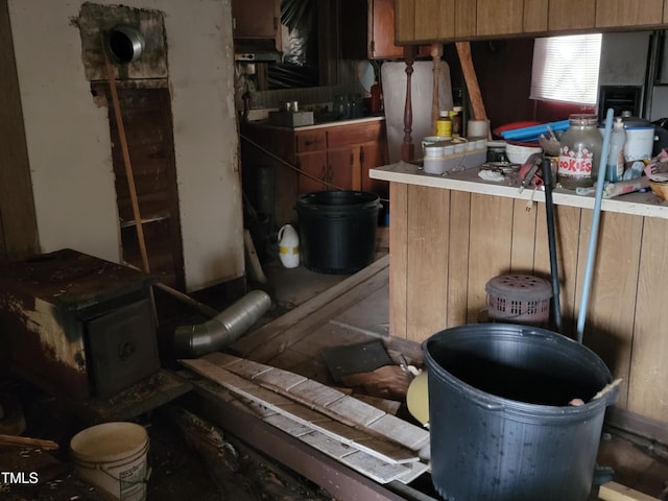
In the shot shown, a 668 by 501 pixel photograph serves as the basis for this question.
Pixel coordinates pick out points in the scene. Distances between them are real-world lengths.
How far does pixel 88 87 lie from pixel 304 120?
6.97 feet

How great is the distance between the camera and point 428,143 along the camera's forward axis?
9.14ft

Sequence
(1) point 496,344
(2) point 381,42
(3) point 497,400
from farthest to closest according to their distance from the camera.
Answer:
(2) point 381,42 → (1) point 496,344 → (3) point 497,400

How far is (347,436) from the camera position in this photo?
2.26 meters

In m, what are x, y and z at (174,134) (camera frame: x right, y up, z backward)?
(-0.81, 0.59, -3.36)

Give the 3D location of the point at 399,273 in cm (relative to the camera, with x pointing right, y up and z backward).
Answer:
(30, -11, -301)

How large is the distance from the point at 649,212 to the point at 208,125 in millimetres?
2250

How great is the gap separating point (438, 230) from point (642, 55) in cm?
206

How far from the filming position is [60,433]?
2.56m

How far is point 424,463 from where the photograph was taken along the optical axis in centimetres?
212

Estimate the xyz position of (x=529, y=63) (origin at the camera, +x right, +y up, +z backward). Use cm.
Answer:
(161, 154, -542)

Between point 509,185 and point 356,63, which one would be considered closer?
point 509,185

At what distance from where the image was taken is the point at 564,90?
5008mm

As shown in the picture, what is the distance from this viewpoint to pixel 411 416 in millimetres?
2508

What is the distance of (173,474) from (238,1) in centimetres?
310

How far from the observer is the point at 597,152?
235cm

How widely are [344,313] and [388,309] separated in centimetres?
23

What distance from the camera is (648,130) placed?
2402 millimetres

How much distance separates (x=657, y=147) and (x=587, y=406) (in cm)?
134

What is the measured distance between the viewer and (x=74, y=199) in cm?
301

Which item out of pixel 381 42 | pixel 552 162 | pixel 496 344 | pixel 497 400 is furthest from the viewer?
pixel 381 42

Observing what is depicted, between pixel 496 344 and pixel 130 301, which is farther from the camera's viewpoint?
pixel 130 301
